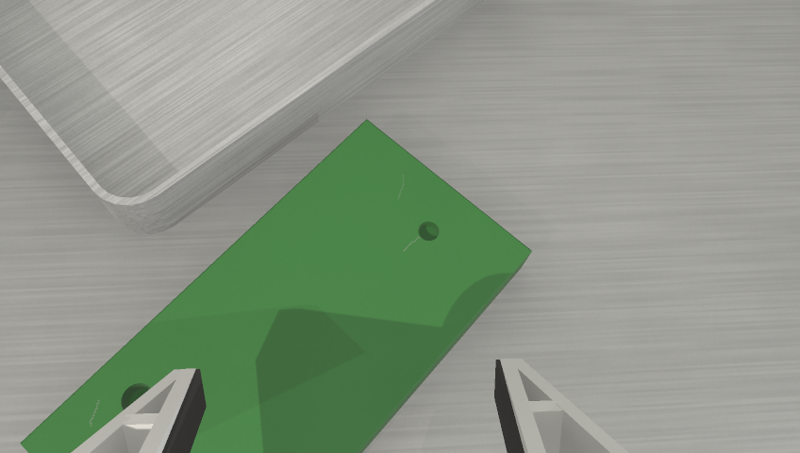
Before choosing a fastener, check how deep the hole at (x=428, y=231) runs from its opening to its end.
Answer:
3 mm
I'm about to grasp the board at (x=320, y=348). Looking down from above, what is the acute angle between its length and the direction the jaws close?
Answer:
47°
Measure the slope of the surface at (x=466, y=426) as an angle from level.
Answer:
0°
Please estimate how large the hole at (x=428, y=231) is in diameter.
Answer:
6 mm
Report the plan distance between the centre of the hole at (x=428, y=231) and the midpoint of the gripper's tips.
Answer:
52 mm
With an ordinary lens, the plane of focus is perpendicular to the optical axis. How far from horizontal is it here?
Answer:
23°
